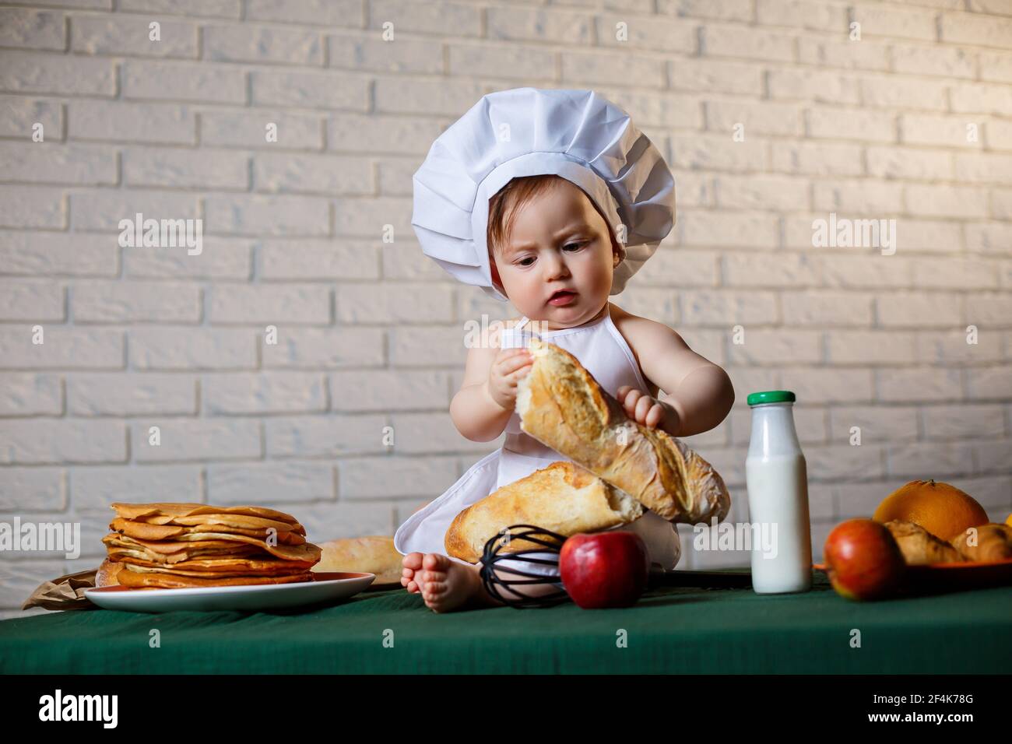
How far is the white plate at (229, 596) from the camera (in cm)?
86.7
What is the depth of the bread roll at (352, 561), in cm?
134.1
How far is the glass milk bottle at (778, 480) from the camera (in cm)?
86.8
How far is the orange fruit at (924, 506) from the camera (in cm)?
99.8
